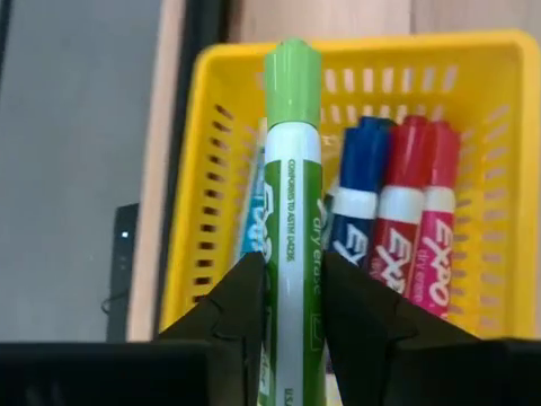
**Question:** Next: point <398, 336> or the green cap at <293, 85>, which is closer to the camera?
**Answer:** Point <398, 336>

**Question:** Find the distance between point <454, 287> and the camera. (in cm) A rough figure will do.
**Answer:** Around 14 centimetres

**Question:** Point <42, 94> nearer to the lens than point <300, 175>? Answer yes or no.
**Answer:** No

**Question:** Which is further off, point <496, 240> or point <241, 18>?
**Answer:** Point <241, 18>

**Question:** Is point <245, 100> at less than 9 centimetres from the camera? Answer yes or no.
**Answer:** No

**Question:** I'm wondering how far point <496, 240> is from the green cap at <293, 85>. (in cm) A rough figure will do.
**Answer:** Around 8 centimetres

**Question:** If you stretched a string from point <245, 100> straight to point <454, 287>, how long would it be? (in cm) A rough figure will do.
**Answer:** Around 11 centimetres

